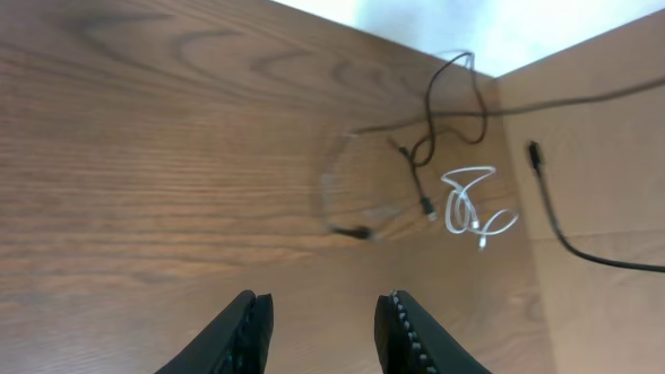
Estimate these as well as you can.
(1) Checking: how far is point (302, 133) from my camera right now? Report lengths in centimeters. Format: JSON
Solution: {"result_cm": 49.4}
(2) What's the camera's distance to point (217, 259)? Report lengths in centimeters. Format: JSON
Solution: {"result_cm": 38.8}
(3) nearer the camera? point (97, 164) or point (533, 20)
Format: JSON
Solution: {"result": "point (97, 164)"}
(4) Between point (244, 3) and point (238, 365), which is nearer the lens? Format: JSON
Solution: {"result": "point (238, 365)"}
